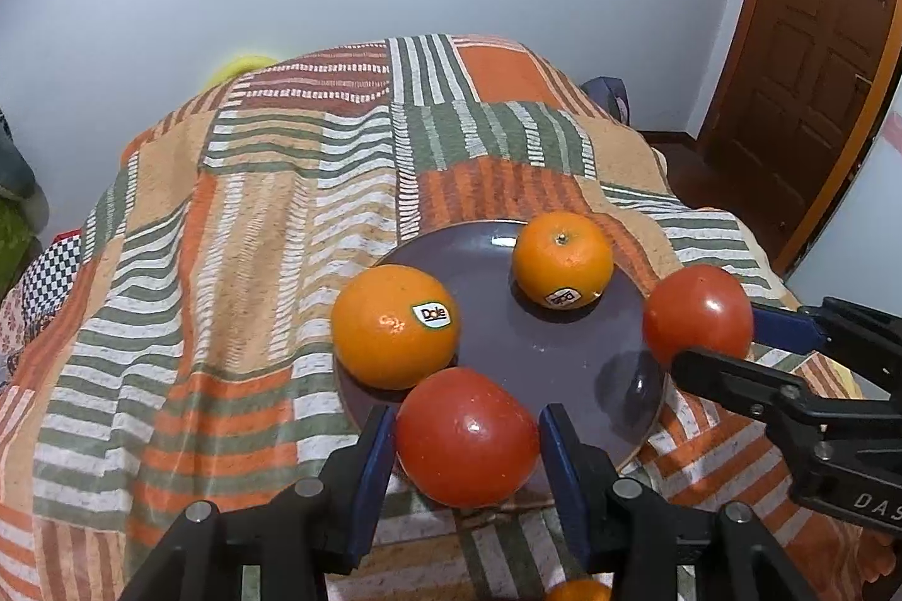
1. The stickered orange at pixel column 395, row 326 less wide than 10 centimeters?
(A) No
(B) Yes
B
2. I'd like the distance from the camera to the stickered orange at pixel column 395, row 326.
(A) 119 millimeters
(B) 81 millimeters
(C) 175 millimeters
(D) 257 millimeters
C
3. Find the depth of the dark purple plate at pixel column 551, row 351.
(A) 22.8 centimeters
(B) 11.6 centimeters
A
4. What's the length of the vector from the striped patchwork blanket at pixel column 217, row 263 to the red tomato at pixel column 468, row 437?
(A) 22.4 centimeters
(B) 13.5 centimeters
A
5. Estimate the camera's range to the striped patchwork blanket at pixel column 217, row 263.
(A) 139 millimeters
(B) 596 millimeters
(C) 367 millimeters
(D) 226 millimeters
D
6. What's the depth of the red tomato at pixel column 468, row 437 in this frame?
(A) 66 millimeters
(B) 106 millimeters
B
